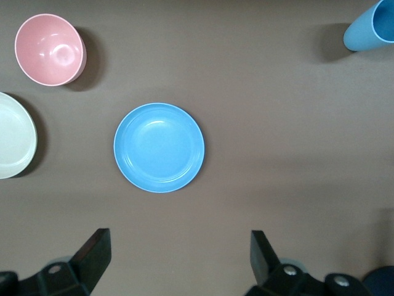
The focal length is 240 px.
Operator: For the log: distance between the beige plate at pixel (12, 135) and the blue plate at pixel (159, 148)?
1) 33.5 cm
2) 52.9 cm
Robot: 1)
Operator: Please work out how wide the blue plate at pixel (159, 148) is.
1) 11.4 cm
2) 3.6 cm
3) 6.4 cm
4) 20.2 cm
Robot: 4)
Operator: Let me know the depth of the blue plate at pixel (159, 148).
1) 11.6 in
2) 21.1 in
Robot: 2)
